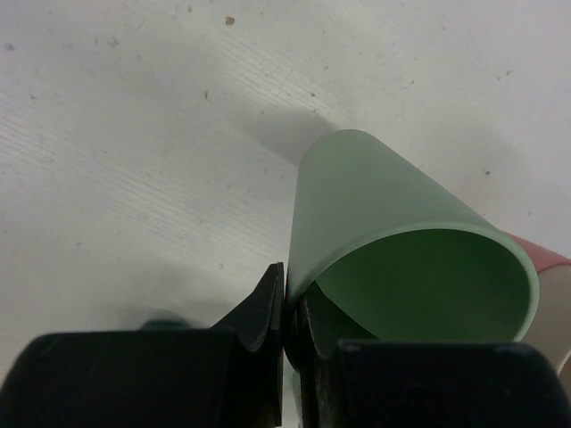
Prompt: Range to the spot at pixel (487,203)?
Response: 32.7 cm

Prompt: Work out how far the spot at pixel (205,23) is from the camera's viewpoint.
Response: 21.4 cm

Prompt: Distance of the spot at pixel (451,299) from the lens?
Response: 14.7 cm

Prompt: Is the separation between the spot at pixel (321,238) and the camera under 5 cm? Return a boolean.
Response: false

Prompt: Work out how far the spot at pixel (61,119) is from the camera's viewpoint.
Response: 21.4 cm

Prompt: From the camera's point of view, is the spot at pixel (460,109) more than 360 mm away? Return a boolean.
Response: false

